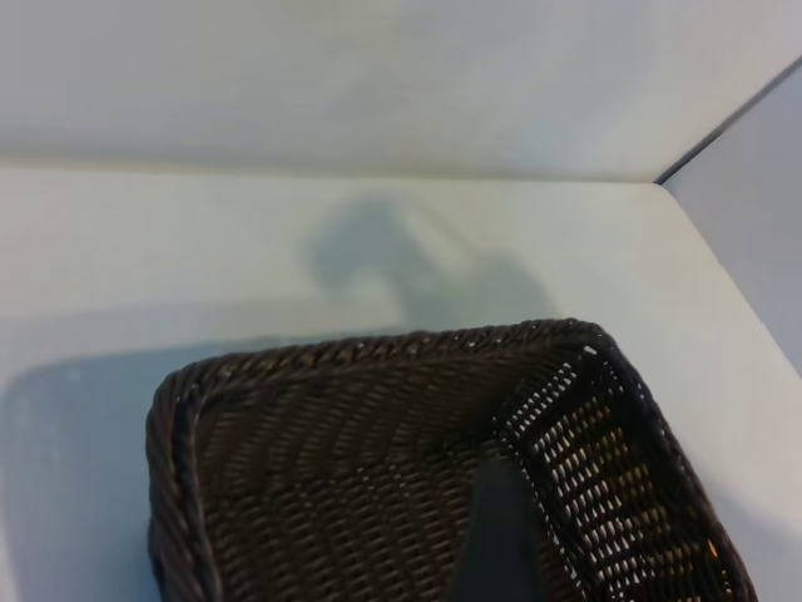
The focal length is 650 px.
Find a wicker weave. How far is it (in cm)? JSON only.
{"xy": [313, 469], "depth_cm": 31.9}
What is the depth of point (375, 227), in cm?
45.1
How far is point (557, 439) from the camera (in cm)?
37.7
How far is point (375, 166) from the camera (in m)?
0.47
